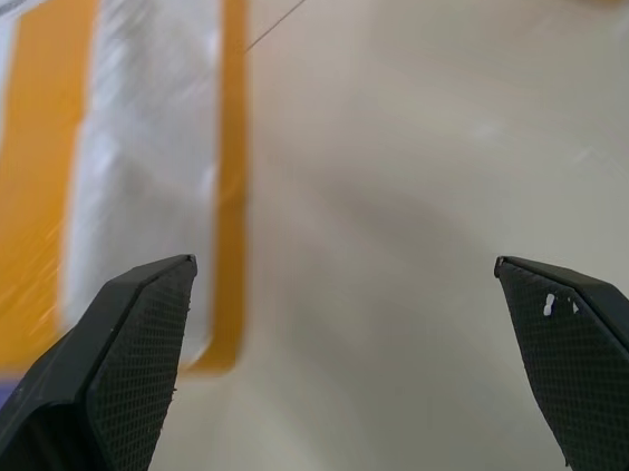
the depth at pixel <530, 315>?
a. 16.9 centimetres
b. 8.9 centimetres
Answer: b
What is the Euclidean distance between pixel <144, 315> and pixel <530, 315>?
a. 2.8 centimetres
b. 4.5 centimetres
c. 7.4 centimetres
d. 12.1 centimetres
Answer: c
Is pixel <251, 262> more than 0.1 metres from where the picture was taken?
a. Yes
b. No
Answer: a
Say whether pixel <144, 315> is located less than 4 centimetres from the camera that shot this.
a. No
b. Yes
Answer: a
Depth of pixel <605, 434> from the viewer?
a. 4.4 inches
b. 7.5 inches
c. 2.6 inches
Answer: c
